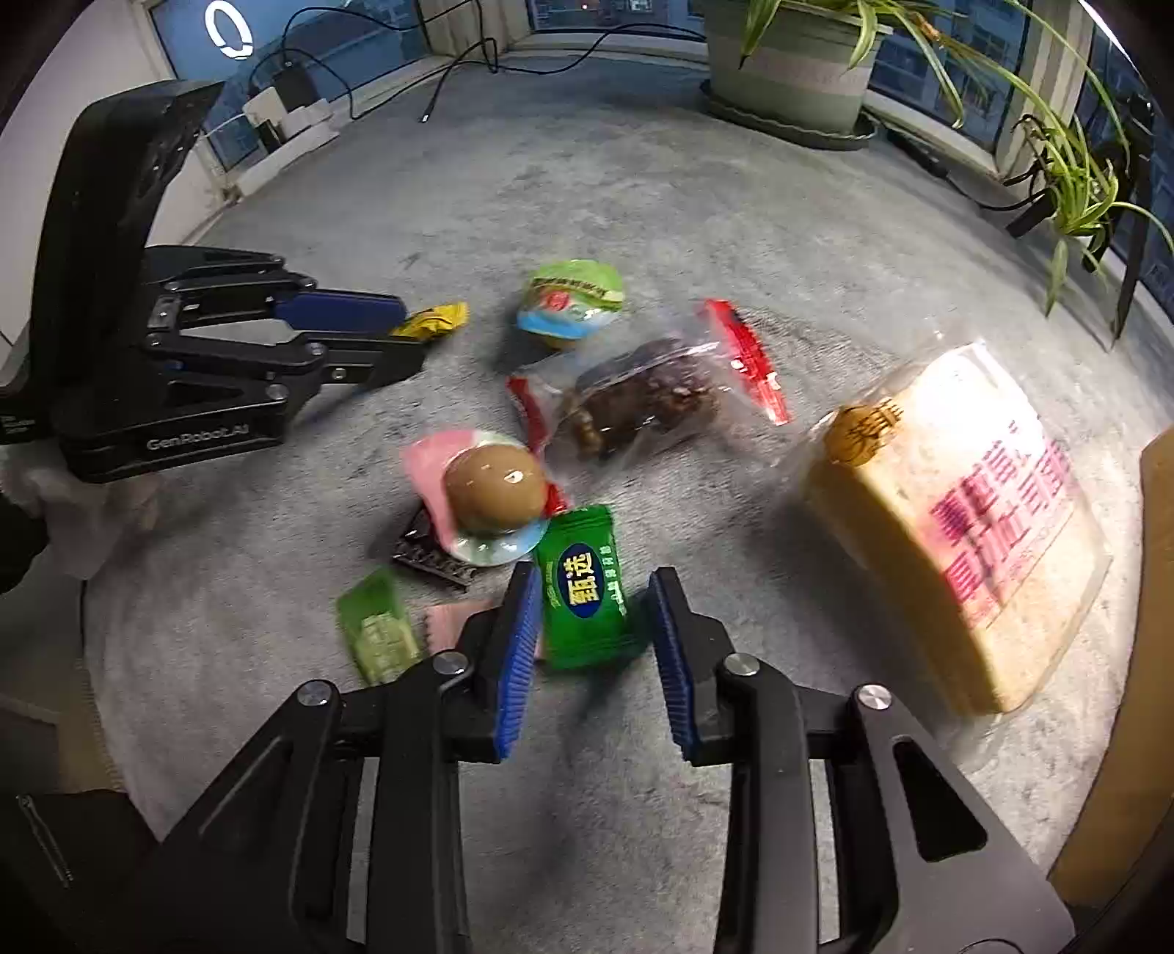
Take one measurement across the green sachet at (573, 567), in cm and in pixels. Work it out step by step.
True span ≈ 4.5 cm
Edge pixels: (562, 513), (594, 663)
Span in pixels = √((594 - 562)² + (663 - 513)²) = 153 px
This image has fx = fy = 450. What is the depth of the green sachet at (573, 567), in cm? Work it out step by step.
Depth = focal length · true span / span in pixels = 450 · 4.5 / 153 = 13.2 cm
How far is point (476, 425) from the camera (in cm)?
15.9
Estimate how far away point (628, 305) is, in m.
0.176
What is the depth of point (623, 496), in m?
0.141
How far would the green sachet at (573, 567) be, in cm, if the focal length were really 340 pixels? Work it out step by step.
Depth = focal length · true span / span in pixels = 340 · 4.5 / 153 = 10.0 cm
